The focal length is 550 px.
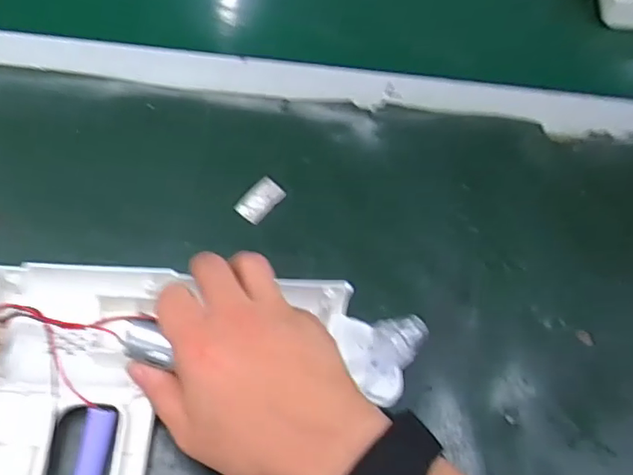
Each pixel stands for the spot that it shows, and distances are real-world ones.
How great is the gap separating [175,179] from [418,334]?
0.19 m

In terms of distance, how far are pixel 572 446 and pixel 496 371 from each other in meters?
0.06

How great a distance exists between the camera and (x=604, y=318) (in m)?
0.39

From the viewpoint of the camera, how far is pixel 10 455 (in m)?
0.26

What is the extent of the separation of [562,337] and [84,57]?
0.38 meters

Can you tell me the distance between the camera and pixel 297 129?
15.83 inches

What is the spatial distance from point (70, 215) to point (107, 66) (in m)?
0.12

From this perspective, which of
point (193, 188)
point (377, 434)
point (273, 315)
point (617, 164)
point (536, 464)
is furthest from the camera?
point (617, 164)

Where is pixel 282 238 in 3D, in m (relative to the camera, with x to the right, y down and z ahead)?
(-0.025, 0.001, 0.376)

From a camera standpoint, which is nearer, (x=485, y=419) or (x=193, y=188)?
(x=485, y=419)

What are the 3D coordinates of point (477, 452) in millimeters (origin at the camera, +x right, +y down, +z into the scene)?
(88, 122, 328)

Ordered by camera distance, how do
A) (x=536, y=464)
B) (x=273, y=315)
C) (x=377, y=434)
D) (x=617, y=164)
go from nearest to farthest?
(x=377, y=434) → (x=273, y=315) → (x=536, y=464) → (x=617, y=164)

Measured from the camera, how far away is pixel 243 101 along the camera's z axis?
0.41m

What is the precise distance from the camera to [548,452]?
33.7 centimetres

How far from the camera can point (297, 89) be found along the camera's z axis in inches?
16.65

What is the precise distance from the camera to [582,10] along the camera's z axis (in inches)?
22.39

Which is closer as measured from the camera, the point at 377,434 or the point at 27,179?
the point at 377,434

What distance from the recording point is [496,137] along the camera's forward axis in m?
0.42

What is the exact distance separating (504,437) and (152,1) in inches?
29.43

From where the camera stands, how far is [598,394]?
36.7 cm

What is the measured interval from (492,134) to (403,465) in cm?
26.8

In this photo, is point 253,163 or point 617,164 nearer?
point 253,163

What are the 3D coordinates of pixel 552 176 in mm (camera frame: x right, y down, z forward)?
(161, -42, 426)
